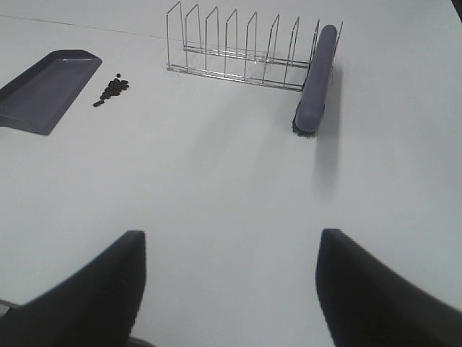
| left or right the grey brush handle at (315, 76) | right |
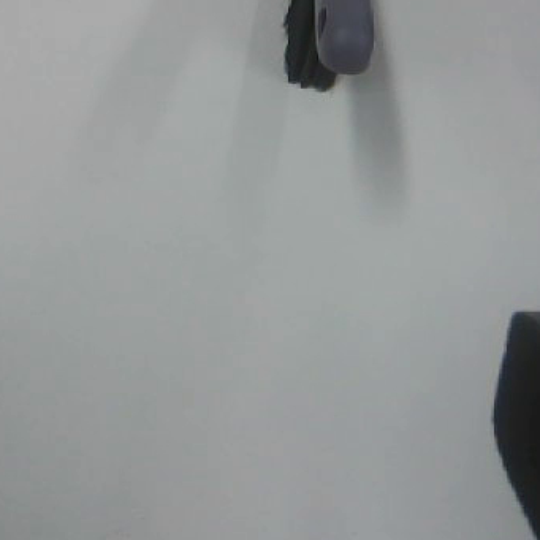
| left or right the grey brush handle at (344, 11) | right |
